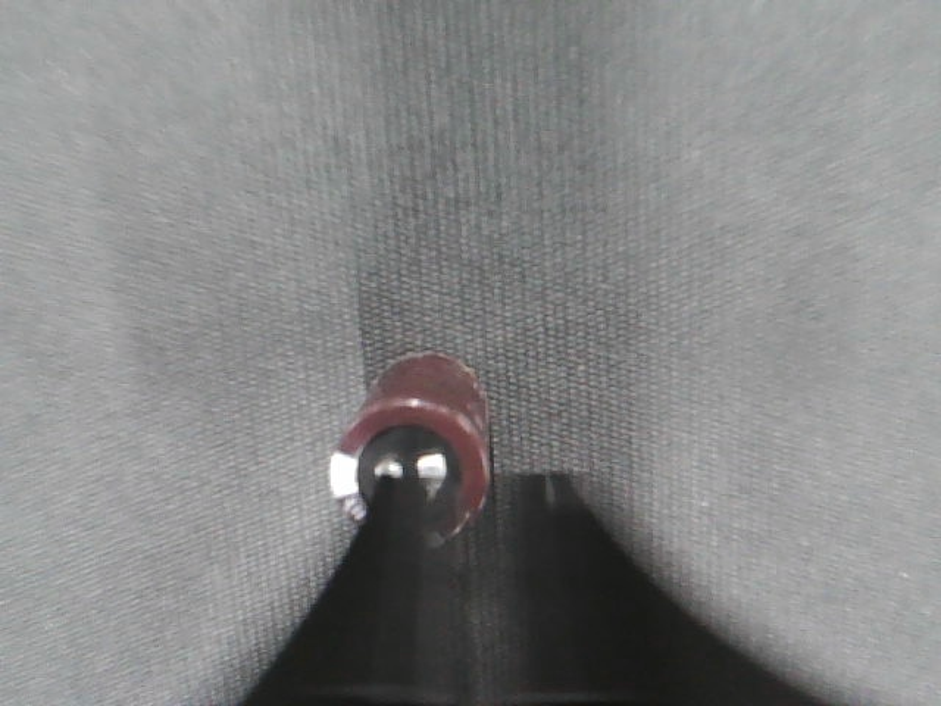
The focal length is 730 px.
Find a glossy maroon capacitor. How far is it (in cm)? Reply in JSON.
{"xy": [419, 425], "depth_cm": 10.7}
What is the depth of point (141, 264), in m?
0.17
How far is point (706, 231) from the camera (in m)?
0.16
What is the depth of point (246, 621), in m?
0.18
